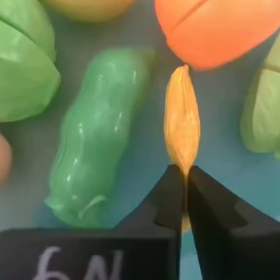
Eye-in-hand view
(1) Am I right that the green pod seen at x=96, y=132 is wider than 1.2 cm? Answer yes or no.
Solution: Yes
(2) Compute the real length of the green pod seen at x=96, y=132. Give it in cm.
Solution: 7.8 cm
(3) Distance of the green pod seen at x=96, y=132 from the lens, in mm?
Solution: 101 mm
